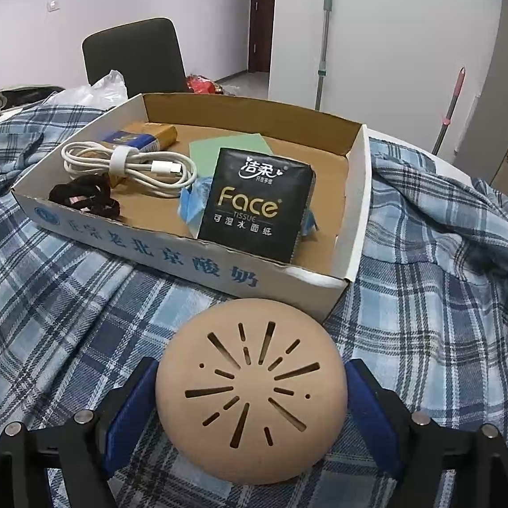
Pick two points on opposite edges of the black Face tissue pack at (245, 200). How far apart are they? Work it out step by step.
Real size ≈ 4.8 cm
Endpoints: (209, 190), (305, 216)
Size in pixels = sqrt((305 - 209)^2 + (216 - 190)^2) = 99 px
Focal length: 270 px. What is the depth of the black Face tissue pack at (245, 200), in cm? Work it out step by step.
Depth = focal length * real size / size in pixels = 270 * 4.8 / 99 = 13.1 cm
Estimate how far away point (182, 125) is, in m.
0.253
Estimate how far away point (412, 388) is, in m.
0.110
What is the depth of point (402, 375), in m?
0.115
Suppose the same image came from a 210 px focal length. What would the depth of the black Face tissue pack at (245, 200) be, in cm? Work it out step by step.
Depth = focal length * real size / size in pixels = 210 * 4.8 / 99 = 10.2 cm
